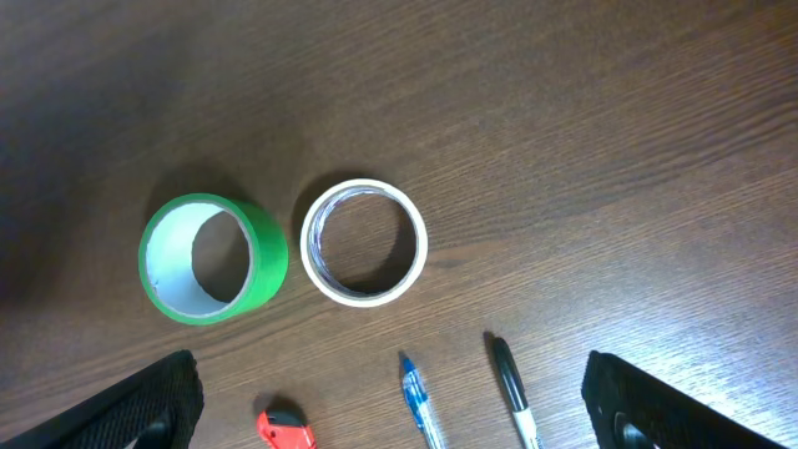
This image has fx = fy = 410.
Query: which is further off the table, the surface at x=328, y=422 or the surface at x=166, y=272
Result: The surface at x=166, y=272.
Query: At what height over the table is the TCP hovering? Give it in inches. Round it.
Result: 8 in.
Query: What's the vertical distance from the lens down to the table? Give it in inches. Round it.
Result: 12 in.
